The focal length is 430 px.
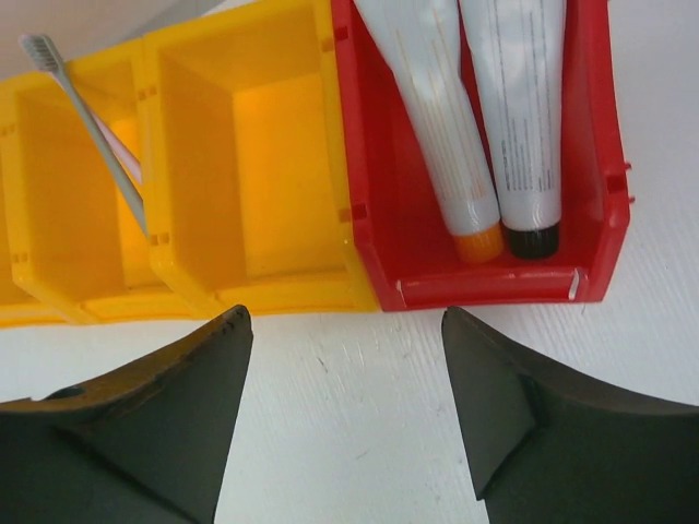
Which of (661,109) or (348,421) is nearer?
(661,109)

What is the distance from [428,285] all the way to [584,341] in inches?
4.11

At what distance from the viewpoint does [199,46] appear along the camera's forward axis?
249mm

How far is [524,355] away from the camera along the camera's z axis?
0.098 meters

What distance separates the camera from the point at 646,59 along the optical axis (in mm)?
239

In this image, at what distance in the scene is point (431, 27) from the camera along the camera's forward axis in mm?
201

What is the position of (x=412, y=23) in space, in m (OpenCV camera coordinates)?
(0.029, -0.116, 0.202)

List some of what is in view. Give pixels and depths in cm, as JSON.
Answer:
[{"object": "yellow divided bin", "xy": [273, 164], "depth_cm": 31.0}, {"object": "small red bin", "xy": [595, 164], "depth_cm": 18.5}]

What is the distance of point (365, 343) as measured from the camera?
295mm

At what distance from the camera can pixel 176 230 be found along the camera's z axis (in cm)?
25.3

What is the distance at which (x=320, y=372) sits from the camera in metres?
0.307

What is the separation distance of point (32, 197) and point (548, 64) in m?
0.330

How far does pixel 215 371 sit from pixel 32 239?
0.856 feet

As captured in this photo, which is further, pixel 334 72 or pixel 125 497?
pixel 334 72

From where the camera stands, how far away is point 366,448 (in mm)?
298

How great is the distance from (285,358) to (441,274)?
14.4cm

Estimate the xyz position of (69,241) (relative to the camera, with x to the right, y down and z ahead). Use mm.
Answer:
(-210, -17, 314)

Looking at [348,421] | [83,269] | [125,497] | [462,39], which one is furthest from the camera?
[83,269]
